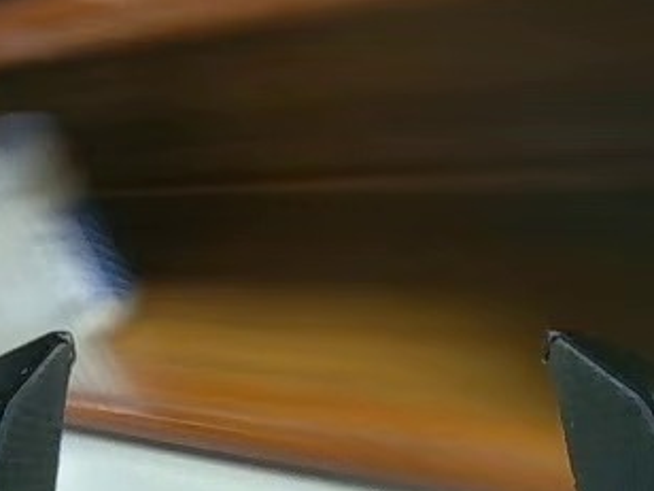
depth of the spot at pixel <24, 200> (cm): 28.5
depth of the spot at pixel <85, 319> (cm): 31.9
depth of the spot at pixel <105, 404> (cm): 31.3
depth of the spot at pixel <633, 487> (cm): 8.7
depth of the spot at pixel <43, 489> (cm): 9.1
depth of the spot at pixel <200, 451> (cm): 31.1
estimated depth of the spot at pixel <98, 358> (cm): 32.7
